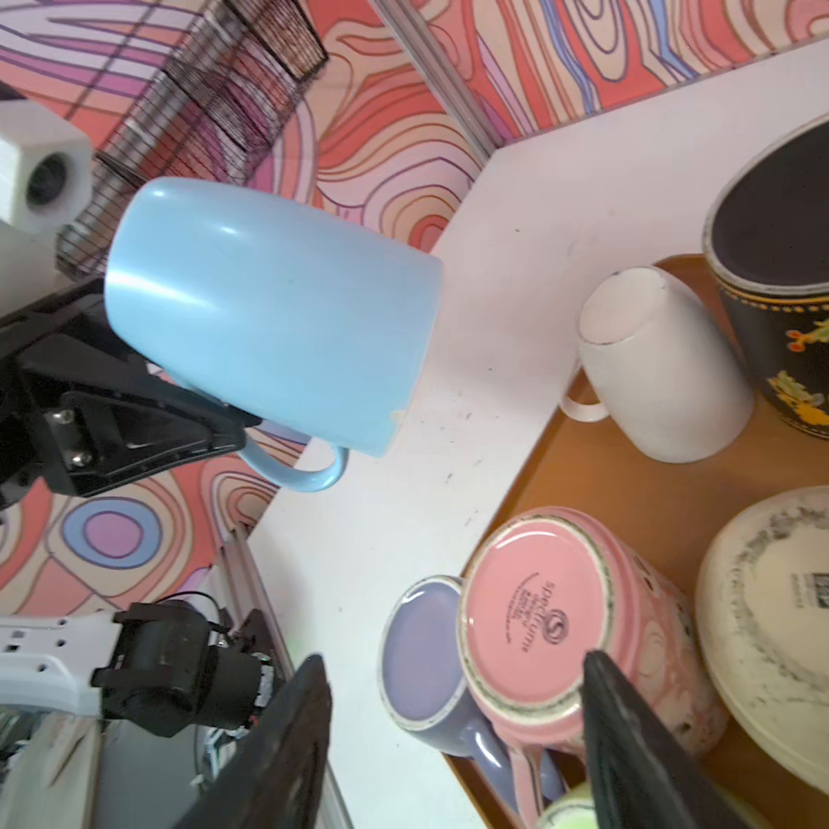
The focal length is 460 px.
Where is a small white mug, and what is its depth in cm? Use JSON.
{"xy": [664, 367], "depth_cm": 24.9}
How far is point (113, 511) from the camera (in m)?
0.65
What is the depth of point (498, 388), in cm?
46.4
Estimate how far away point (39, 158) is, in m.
0.15
